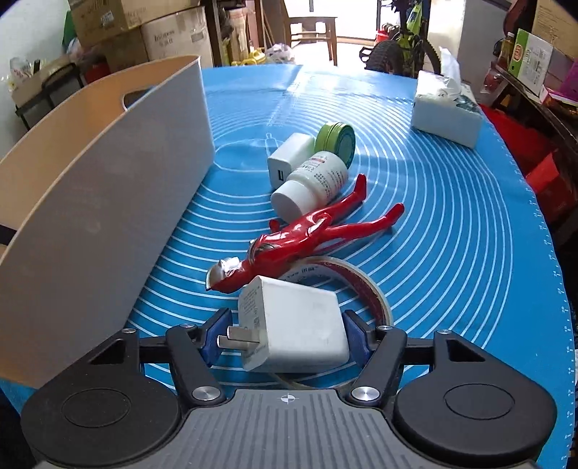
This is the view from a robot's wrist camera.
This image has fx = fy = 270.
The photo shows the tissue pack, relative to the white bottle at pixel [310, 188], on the right.
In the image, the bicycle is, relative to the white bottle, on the right.
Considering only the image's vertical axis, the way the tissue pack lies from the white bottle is up.
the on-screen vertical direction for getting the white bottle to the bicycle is up
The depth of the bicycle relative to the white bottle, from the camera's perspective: farther.
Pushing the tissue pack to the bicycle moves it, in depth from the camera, farther
